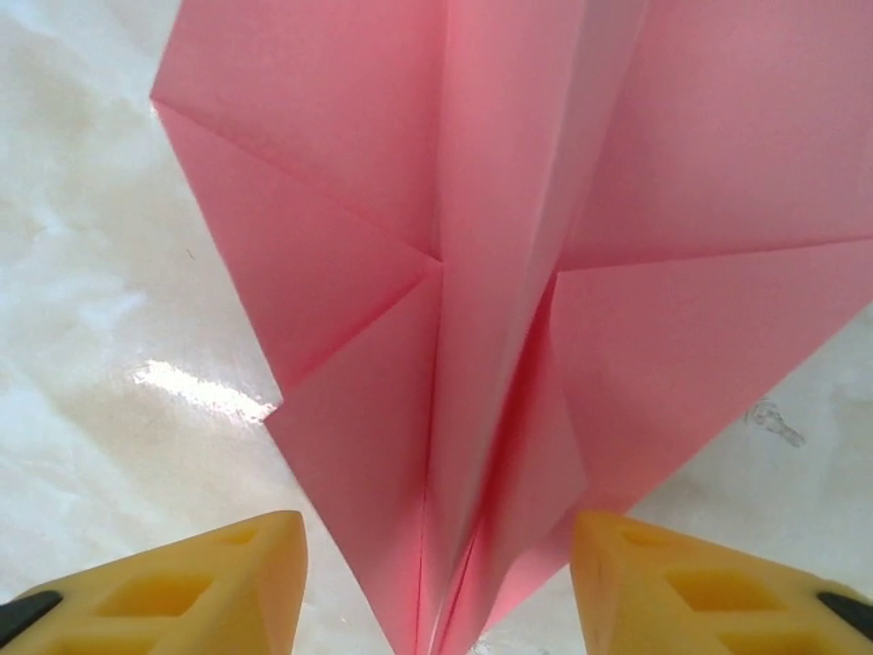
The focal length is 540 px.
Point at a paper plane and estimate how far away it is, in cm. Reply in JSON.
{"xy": [491, 273], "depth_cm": 8.7}
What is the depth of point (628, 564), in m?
0.070
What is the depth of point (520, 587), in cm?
10.1
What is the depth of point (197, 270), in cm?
10.5
